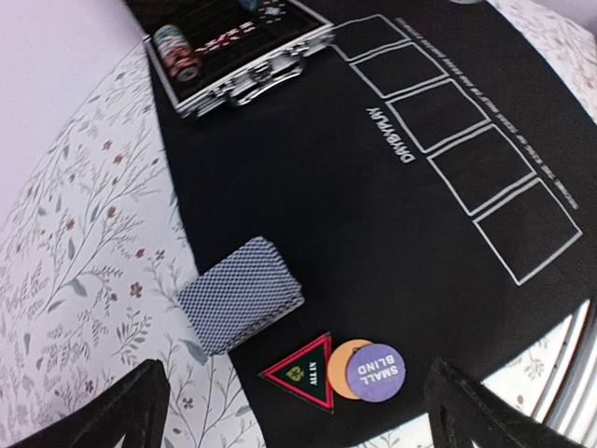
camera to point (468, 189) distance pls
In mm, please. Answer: 268
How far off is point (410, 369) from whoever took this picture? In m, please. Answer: 0.222
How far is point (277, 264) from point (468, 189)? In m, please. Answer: 0.189
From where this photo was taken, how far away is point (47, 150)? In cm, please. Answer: 40.3
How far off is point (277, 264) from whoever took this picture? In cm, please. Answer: 25.4
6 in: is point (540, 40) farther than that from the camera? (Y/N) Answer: Y
